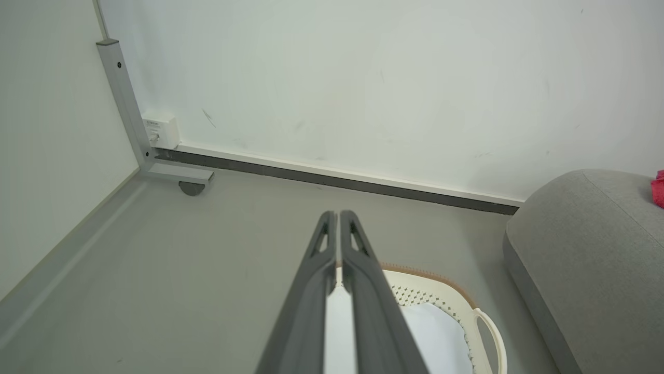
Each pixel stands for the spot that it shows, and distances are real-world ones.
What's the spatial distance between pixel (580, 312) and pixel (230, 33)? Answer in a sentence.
The distance separating pixel (580, 312) and pixel (230, 33) is roughly 955 millimeters.
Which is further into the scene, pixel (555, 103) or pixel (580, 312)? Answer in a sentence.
Ranking pixel (555, 103) and pixel (580, 312) by depth, the farther comes out as pixel (555, 103).
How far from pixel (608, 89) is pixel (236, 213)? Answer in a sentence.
distance from pixel (236, 213) to pixel (608, 89) is roughly 1063 millimeters
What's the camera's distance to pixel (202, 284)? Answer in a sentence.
Measured from the camera, pixel (202, 284) is 546 millimeters away.
